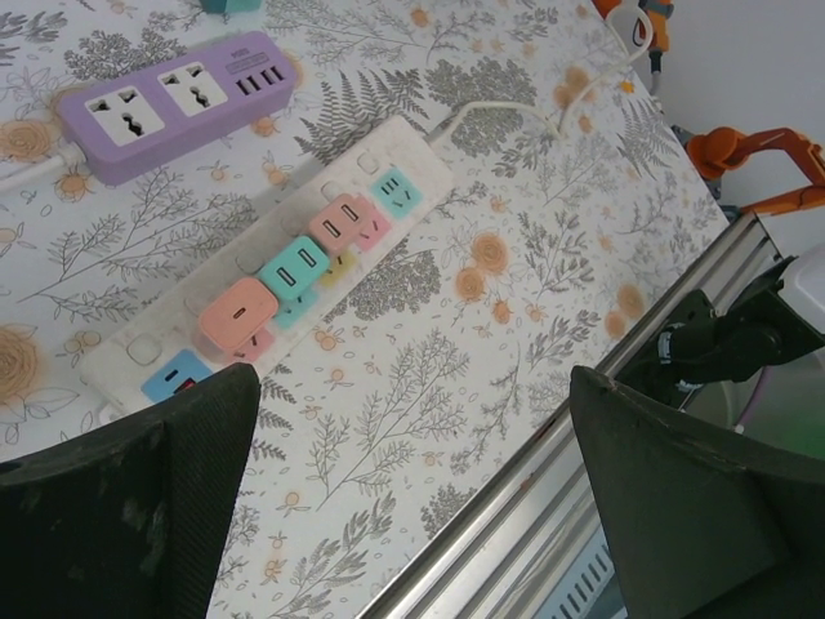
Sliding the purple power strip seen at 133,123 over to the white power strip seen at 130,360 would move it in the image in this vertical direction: down.
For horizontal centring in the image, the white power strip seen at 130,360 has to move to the right.
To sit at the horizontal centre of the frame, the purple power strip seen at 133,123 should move right.
